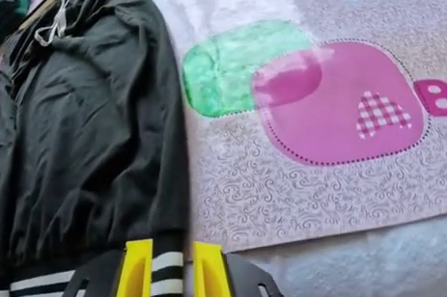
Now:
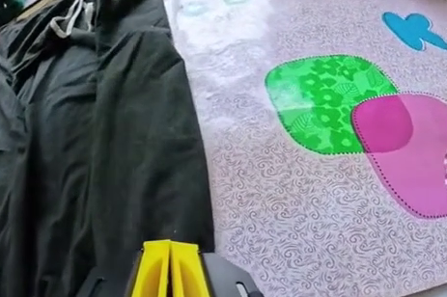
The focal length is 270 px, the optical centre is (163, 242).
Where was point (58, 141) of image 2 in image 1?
[37, 134]
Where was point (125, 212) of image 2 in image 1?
[66, 184]
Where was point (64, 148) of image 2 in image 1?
[39, 140]
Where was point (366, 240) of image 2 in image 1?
[242, 191]
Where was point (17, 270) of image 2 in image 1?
[0, 233]
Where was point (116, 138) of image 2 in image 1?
[69, 128]
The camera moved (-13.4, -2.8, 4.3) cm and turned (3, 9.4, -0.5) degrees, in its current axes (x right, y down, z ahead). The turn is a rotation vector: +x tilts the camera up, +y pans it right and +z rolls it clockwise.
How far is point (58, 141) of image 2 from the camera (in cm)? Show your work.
Match in image 1: (37, 134)
Lens distortion: too large to triangulate
Depth ~ 32.7 cm
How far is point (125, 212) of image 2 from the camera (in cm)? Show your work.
Match in image 1: (66, 184)
Lens distortion: too large to triangulate
Depth ~ 25.2 cm
